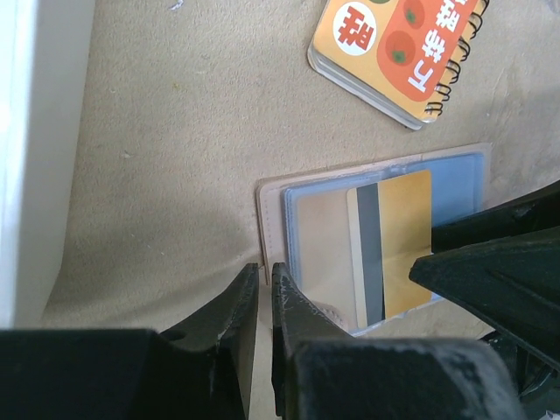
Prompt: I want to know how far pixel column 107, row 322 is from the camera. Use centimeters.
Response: 14.7 centimeters.

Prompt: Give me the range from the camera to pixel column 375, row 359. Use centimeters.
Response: 3.2 centimeters.

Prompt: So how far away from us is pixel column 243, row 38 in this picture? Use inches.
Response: 5.6 inches.

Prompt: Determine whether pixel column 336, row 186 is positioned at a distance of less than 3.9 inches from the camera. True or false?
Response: False.

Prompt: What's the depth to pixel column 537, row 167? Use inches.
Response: 9.9 inches.

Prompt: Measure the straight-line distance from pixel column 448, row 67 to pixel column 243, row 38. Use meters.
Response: 0.108 meters.

